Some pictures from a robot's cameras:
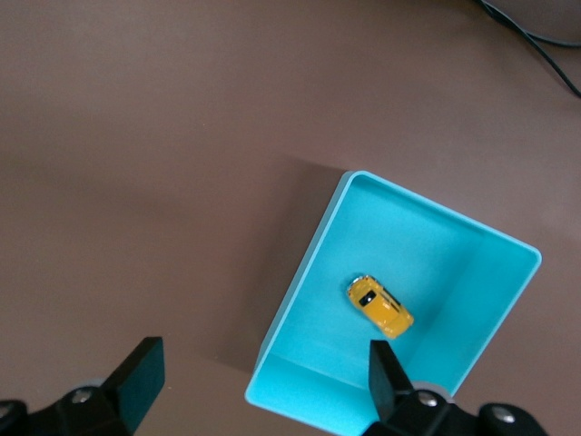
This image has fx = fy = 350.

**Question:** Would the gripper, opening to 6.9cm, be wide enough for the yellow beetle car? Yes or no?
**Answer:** yes

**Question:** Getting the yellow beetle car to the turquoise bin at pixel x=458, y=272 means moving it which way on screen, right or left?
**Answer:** right

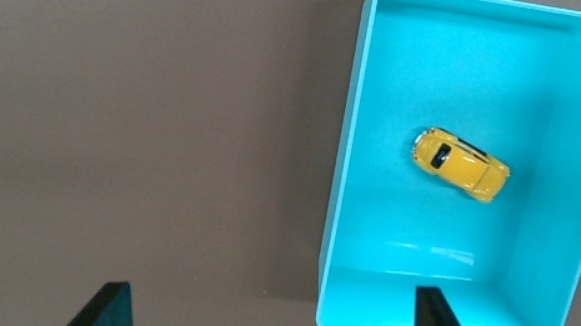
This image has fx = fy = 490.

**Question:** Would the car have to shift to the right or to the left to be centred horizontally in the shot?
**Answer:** left

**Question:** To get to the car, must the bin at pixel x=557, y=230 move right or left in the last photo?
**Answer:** left

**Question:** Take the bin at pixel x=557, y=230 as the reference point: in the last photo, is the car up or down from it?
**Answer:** up

